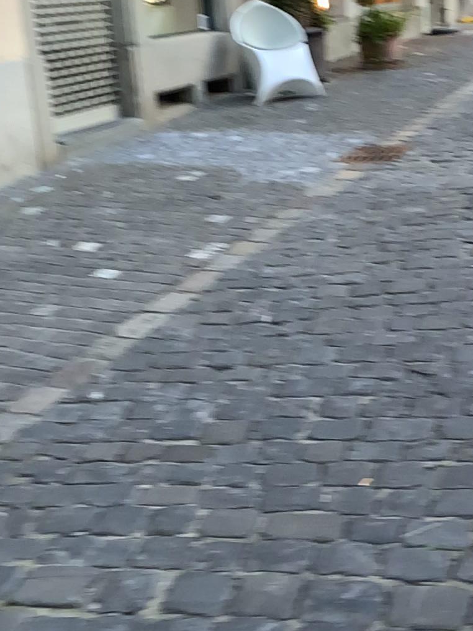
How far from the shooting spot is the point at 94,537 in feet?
7.82

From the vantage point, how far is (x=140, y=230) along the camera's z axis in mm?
4754

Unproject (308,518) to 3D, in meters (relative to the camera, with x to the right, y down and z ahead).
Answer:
(0.16, 0.46, 2.31)

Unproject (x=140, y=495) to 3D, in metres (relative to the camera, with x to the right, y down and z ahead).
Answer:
(-0.24, 0.45, 2.54)

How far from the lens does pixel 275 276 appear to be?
12.9 feet

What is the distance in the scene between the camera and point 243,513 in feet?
7.79

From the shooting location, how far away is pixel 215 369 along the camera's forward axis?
320 cm

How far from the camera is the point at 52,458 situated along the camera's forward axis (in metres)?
2.79

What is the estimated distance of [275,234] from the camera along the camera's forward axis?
14.7 feet

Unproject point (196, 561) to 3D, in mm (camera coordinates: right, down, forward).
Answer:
(-87, 530, 2225)

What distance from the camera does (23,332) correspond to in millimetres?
3691

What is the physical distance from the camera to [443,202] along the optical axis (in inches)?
181
